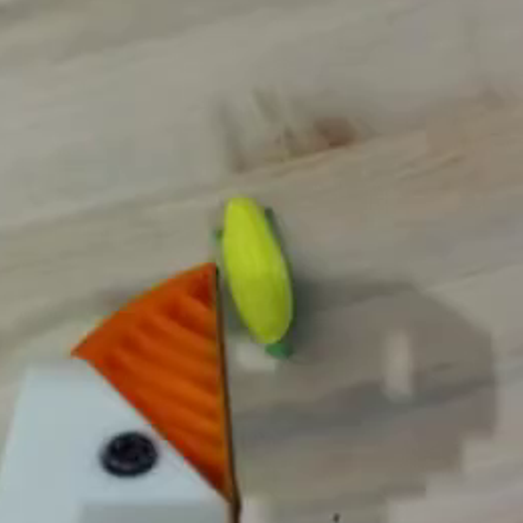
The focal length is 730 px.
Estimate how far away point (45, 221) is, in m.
0.434
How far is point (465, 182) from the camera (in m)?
0.433
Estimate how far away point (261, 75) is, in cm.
44.5
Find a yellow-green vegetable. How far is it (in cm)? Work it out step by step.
Pixel: (253, 273)
Opposite edges: (237, 196), (278, 359)
Apparent size = √((278 − 237)² + (359 − 196)²) = 168 px
Actual size ≈ 9.5 cm
Depth = focal length × actual size ÷ apparent size = 730 × 9.5 ÷ 168 = 41.3 cm
